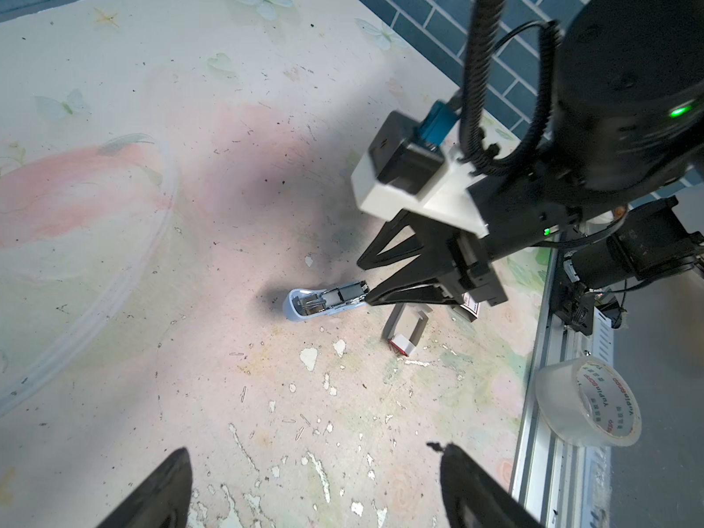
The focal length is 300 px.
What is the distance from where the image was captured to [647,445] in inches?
17.29

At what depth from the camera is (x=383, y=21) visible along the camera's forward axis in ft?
2.093

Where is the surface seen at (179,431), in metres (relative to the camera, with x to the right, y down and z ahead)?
(-0.135, 0.123, 0.210)

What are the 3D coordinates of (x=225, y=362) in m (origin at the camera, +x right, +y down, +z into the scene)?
(-0.112, 0.082, 0.246)

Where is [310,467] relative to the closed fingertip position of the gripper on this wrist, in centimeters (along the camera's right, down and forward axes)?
(-2.3, 10.6, 15.3)

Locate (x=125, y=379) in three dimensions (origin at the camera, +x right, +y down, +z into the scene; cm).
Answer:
(-17.9, 8.5, 20.8)

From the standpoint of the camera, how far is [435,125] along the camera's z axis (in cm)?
15.6

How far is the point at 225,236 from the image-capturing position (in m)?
0.296

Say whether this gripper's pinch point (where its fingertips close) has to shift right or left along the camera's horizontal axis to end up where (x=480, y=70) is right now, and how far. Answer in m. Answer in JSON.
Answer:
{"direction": "right", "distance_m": 0.061}

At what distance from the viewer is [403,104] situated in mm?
545

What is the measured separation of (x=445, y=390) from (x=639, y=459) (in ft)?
0.995

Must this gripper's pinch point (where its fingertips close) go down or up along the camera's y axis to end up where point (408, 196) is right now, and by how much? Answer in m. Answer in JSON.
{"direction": "up", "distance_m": 0.091}

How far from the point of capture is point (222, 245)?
0.952 ft

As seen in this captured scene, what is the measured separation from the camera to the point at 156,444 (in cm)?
20.0

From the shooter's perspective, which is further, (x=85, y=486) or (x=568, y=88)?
(x=85, y=486)

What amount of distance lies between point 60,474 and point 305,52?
560 mm

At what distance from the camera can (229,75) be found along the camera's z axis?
39.6 centimetres

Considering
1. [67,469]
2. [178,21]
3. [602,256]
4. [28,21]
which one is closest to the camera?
[67,469]

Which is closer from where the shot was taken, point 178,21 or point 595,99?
point 595,99

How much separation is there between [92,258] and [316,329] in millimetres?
210

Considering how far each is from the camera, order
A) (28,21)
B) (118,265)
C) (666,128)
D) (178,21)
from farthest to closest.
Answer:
(178,21)
(28,21)
(118,265)
(666,128)

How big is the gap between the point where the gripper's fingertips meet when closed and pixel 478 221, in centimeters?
16.4

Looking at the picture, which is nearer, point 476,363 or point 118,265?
point 118,265

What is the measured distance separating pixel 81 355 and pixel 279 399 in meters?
0.161

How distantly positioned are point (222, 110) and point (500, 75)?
0.584 metres

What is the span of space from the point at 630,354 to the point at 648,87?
534mm

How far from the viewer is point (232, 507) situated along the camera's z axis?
206mm
